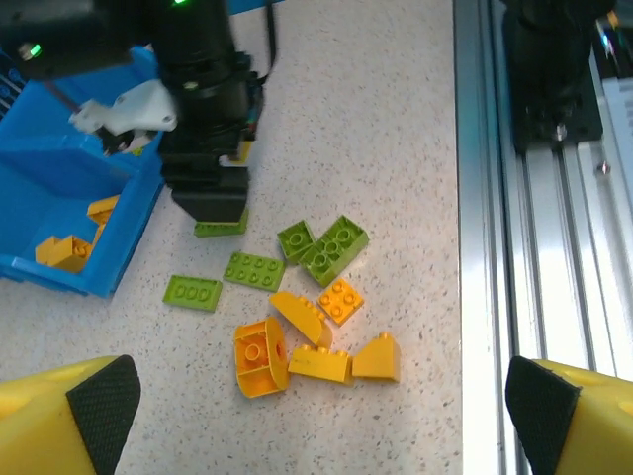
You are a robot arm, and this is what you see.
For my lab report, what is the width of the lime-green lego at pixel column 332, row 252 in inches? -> 1.5 inches
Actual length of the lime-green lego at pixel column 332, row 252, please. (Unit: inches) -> 2.5 inches
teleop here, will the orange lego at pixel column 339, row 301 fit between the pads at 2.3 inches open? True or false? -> true
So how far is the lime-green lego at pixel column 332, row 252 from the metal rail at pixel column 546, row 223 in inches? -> 7.3 inches
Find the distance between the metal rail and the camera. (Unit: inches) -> 12.8 inches
